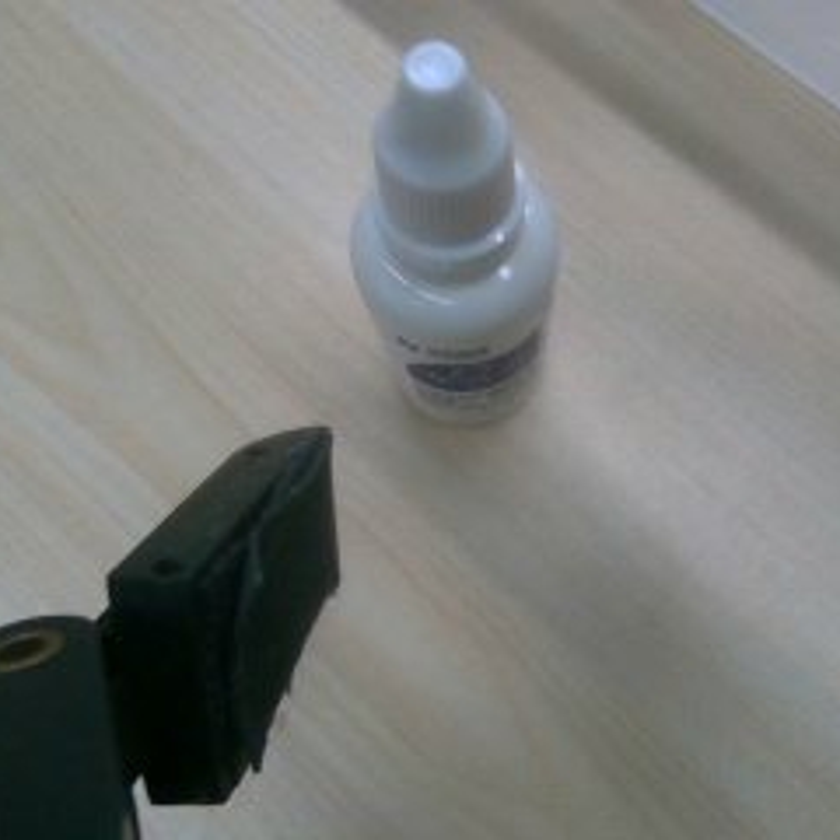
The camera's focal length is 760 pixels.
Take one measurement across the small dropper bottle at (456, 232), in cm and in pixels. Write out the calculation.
Real span: about 2.8 cm
Opposite edges: (359, 216), (559, 250)
Span in the image = sqrt((559 - 359)^2 + (250 - 216)^2) = 203 px
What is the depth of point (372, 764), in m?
0.136
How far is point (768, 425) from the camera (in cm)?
15.5
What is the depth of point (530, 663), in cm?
14.2
